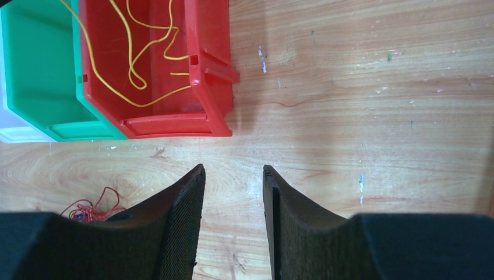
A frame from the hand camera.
Prompt: Lateral shift needed to align the end effector with the green plastic bin seen at (42, 33), in inches?
Response: 9.1 left

Prompt: How far away is the red bin seen at (187, 115) from the hand's fingertips, in inches?
Response: 3.7

Prompt: What distance along the pointing axis separates the jaws from the green plastic bin seen at (42, 33), in inches?
Response: 7.8

